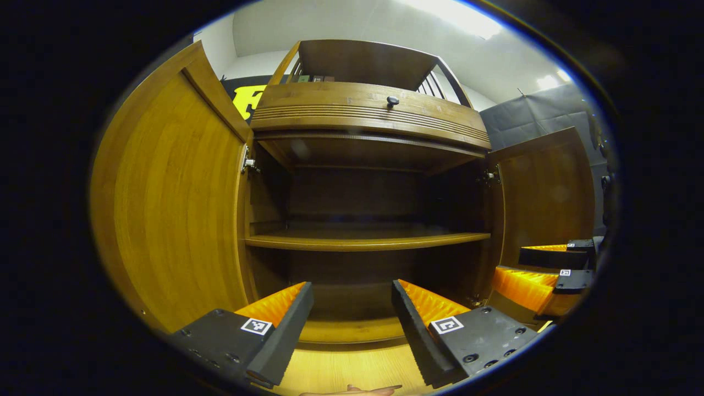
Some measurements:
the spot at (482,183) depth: 36.7 centimetres
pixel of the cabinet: (374,115)
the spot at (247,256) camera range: 26.9 centimetres
